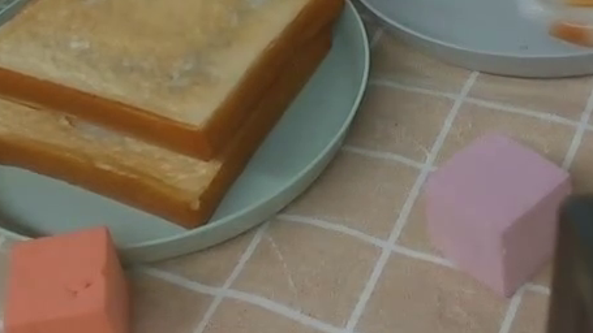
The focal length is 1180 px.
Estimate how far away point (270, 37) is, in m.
0.471
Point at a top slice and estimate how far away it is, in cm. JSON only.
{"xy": [153, 27], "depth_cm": 48.8}
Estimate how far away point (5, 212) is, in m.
0.479
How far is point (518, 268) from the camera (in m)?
0.401
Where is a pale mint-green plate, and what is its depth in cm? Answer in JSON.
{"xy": [313, 117], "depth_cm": 48.8}
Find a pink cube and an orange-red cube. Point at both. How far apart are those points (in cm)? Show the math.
Pink cube: at (493, 211), depth ≈ 39.3 cm
Orange-red cube: at (67, 303), depth ≈ 39.7 cm
Gap across the image ≈ 14.6 cm
Depth gap = 39.7 − 39.3 = 0.4 cm
Distance = √(gap across the image² + depth gap²) = √(14.6² + 0.4²) = 14.6 cm
